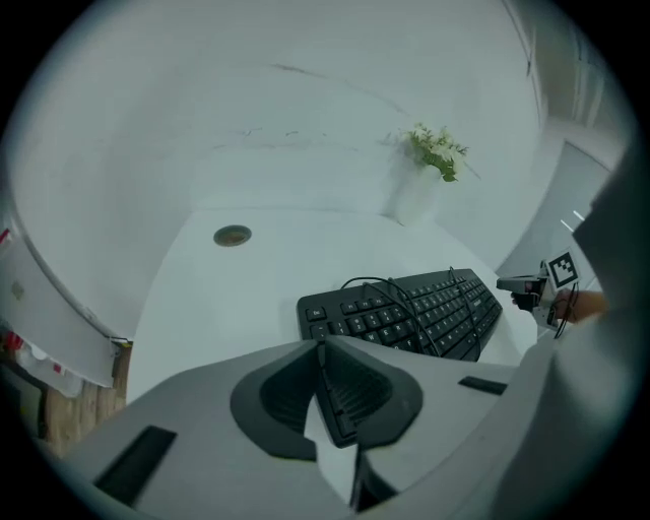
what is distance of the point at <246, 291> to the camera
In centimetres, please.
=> Approx. 17.6 centimetres.
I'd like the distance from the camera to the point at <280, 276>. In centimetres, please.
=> Approx. 20.8 centimetres.
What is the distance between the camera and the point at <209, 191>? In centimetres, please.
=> Approx. 28.1 centimetres.
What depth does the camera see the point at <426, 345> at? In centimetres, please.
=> Approx. 14.8 centimetres.
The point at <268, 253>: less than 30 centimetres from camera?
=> Yes.
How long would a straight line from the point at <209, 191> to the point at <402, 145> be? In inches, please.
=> Approx. 20.4 inches.
